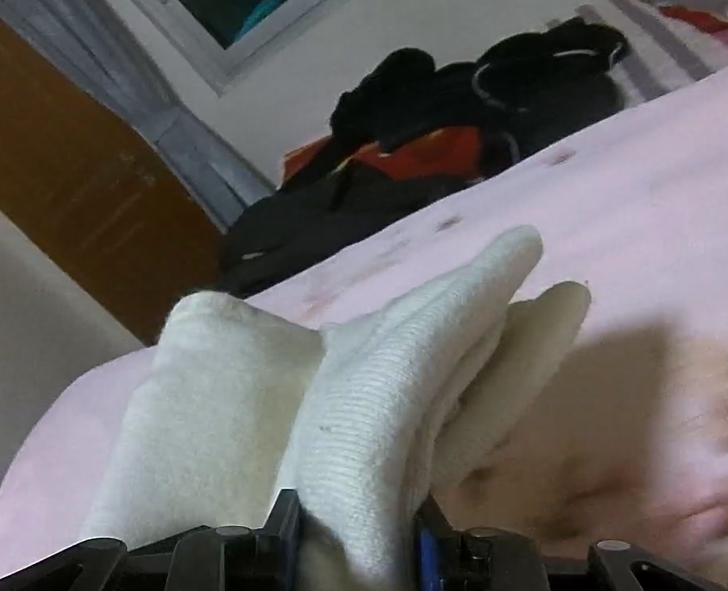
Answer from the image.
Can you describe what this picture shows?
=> A black gripper holds a folded, off-white knitted cloth item over a stained pink surface, with dark and red fabric items, a grey curtain and a brown door behind it.
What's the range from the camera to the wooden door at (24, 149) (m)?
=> Approx. 2.08 meters
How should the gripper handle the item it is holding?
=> Pinch the soft fabric firmly enough that it doesn't slip, and move it slowly so its folds stay together.
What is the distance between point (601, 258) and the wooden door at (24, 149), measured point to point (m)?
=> Approx. 2.39 meters
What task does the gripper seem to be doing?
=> Picking up or folding fabric
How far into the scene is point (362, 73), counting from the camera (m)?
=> Approx. 1.79 meters
